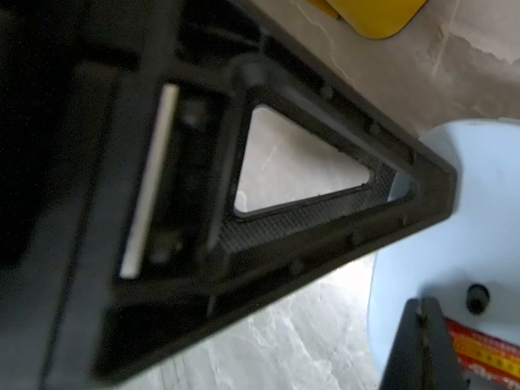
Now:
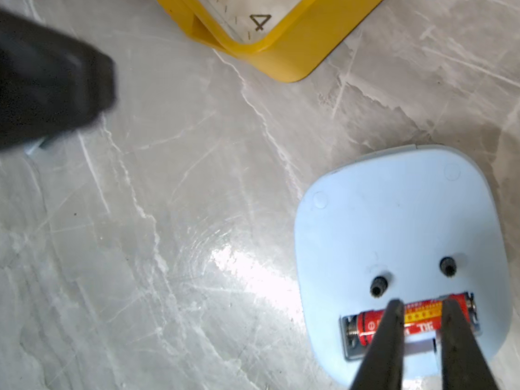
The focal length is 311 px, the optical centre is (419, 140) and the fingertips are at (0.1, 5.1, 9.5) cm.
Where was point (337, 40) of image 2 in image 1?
out of view
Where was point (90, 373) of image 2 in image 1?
[189, 352]
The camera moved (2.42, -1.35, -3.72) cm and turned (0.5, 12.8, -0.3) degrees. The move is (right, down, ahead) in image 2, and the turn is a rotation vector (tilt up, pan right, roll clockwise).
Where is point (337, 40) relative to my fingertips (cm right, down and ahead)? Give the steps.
Same point in image 1: out of view, so can't triangulate
Depth by eye ≈ 17.5 cm
Right of the camera ≈ -4.6 cm
Down from the camera ≈ -5.2 cm
Offset = (right, down, depth) - fingertips = (-4.6, -5.2, 17.5) - (0.1, 5.1, 9.5) = (-4.7, -10.3, 8.0) cm
Between the fingers? no
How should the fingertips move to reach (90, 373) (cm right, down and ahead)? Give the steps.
Same point in image 1: (189, 352)
Lens distortion: small
Without the rotation = (189, 352) rotated by (-0.5, -12.8, 0.3) degrees = (54, 405)
Disparity in x = 54 - 90 = -36 px
Pixels from centre = 54 - 419 = -365 px
Depth = (focal length · move right - pixels from centre · move ahead) / disparity = (311 · 2.42 - (-365) · (-3.72)) / (-36) = (752.62 - 1357.8) / (-36) = -605.18 / (-36) = 16.8 cm
Right of the camera ≈ -17.8 cm
Down from the camera ≈ 11.8 cm
Offset = (right, down, depth) - fingertips = (-17.8, 11.8, 16.8) - (0.1, 5.1, 9.5) = (-17.9, 6.7, 7.3) cm
Between the fingers? no
